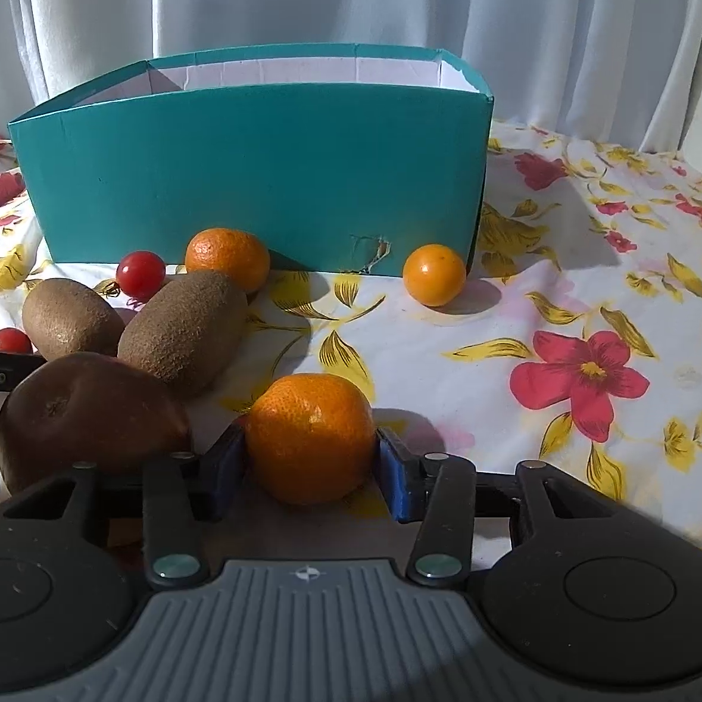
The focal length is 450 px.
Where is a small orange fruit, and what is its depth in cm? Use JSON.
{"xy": [309, 429], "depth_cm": 12.1}
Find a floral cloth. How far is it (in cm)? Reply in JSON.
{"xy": [604, 343], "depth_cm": 20.0}
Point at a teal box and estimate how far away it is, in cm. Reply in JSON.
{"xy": [349, 155], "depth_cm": 20.2}
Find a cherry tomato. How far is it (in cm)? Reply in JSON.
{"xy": [141, 273], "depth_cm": 23.3}
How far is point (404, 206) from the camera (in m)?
0.217
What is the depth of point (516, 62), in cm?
41.6
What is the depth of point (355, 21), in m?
0.402
